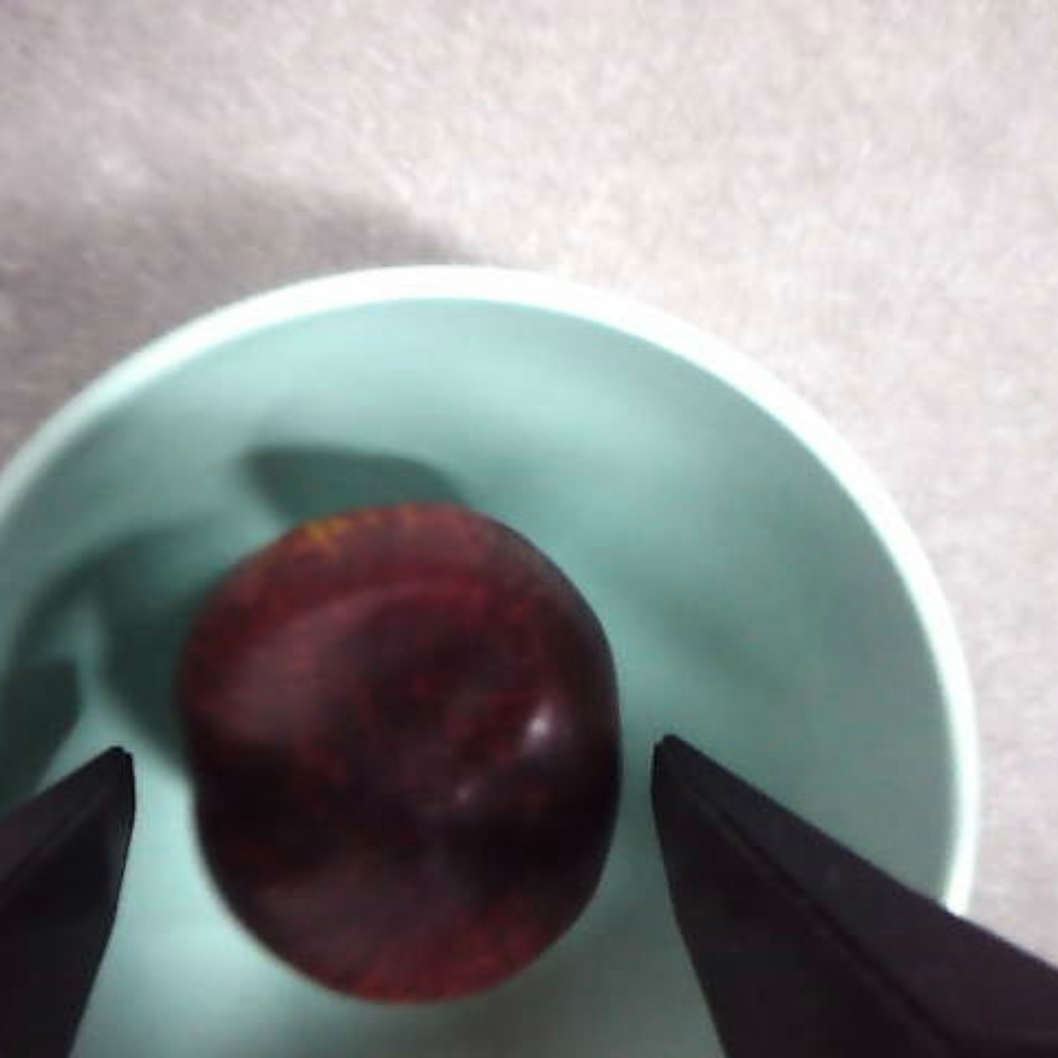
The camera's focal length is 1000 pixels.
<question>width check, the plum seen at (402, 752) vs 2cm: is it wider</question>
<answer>yes</answer>
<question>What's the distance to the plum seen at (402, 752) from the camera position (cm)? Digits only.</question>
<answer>10.6</answer>
